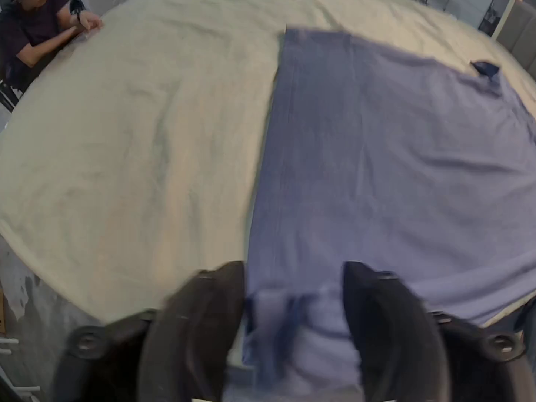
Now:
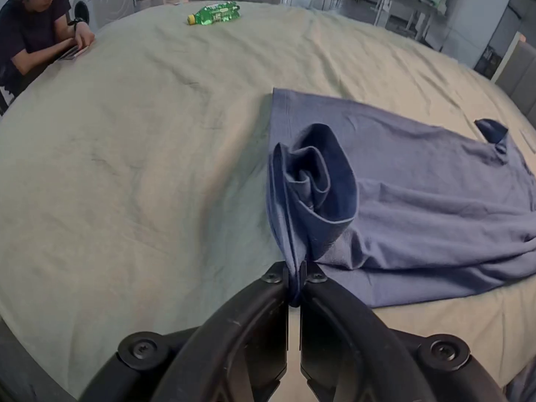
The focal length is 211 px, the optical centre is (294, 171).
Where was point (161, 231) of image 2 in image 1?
[199, 124]
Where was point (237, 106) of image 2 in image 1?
[254, 42]
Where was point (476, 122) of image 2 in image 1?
[471, 63]
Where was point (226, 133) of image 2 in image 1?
[248, 59]
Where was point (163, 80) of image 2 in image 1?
[185, 33]
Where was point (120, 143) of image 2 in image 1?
[154, 77]
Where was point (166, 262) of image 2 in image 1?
[204, 144]
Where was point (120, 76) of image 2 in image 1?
[142, 37]
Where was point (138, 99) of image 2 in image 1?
[164, 48]
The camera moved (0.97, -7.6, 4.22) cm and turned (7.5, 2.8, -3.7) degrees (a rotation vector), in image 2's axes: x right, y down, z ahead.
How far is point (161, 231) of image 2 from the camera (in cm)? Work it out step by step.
Same point in image 1: (199, 124)
Lens distortion: too large to triangulate
Depth by eye ≈ 14.6 cm
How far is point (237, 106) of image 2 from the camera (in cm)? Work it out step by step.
Same point in image 1: (254, 42)
Lens distortion: too large to triangulate
Depth by eye ≈ 24.7 cm
